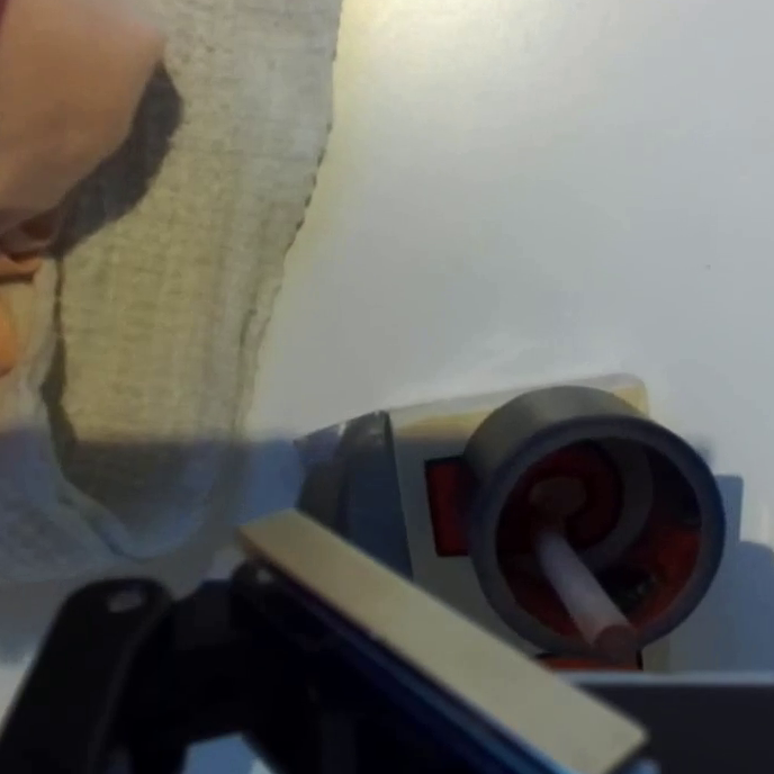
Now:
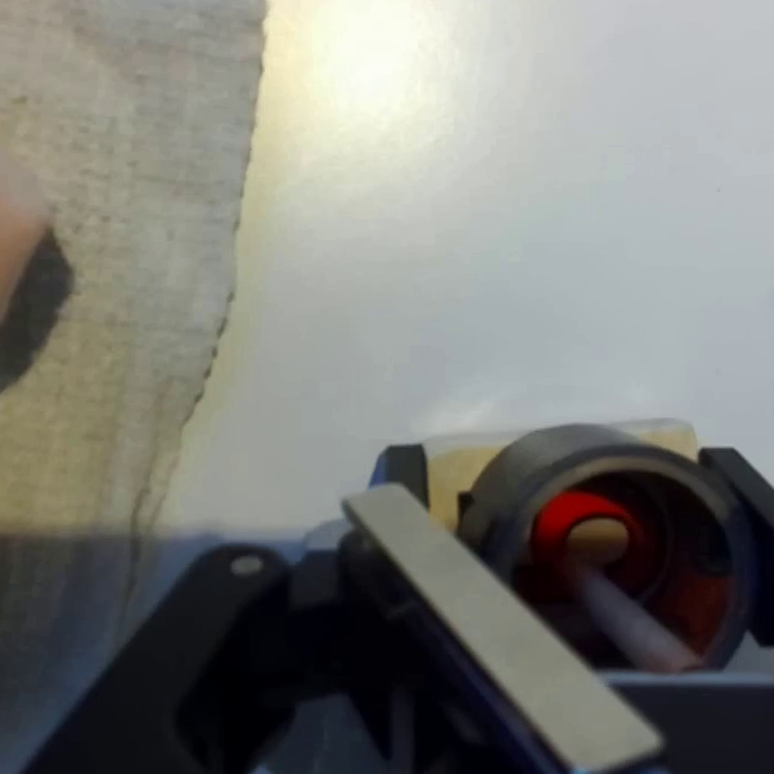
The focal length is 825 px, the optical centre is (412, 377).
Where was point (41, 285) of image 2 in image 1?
[154, 114]
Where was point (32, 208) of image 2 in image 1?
[149, 29]
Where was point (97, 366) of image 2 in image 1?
[206, 193]
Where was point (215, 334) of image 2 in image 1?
[315, 163]
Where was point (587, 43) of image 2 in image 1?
out of view
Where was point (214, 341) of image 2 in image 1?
[314, 170]
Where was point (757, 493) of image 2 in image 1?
on the gripper
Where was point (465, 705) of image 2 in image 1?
on the gripper
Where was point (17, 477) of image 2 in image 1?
[137, 297]
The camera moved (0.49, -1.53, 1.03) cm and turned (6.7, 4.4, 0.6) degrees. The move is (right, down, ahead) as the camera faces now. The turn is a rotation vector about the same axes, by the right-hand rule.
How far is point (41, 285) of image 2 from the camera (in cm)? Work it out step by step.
Match in image 1: (154, 114)
Lens distortion: small
Corrected for the turn = (154, 114) rotated by (-6.7, -4.4, -0.6) degrees = (89, 214)
Parallax in y = 214 − 285 = -71 px
Pixels from centre = 214 − 377 = -163 px
Depth = (focal length × move down − pixels from centre × move ahead) ÷ parallax = (825 × (-1.53) − (-163) × 1.03) ÷ (-71) = (-1262.25 − (-167.89)) ÷ (-71) = -1094.36 ÷ (-71) = 15.4 cm
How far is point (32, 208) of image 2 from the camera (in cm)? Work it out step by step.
Match in image 1: (149, 29)
Lens distortion: small
Corrected for the turn = (149, 29) rotated by (-6.7, -4.4, -0.6) degrees = (87, 133)
Parallax in y = 133 − 208 = -75 px
Pixels from centre = 133 − 377 = -244 px
Depth = (focal length × move down − pixels from centre × move ahead) ÷ parallax = (825 × (-1.53) − (-244) × 1.03) ÷ (-75) = (-1262.25 − (-251.32)) ÷ (-75) = -1010.93 ÷ (-75) = 13.5 cm
